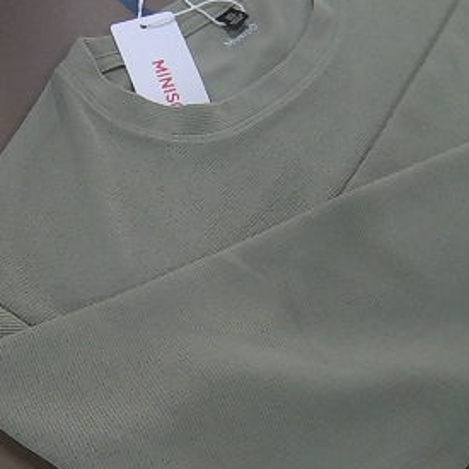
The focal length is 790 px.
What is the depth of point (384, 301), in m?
0.427
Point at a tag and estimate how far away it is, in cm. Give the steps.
Location: (159, 60)
Endpoints: (130, 75), (189, 51)
Size in the image = √((189 - 130)² + (75 - 51)²) = 64 px
Physical size ≈ 4.0 cm
Distance = focal length × physical size / size in the image = 790 × 4.0 / 64 = 49.4 cm
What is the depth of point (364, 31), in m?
0.497
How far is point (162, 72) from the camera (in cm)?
47.1
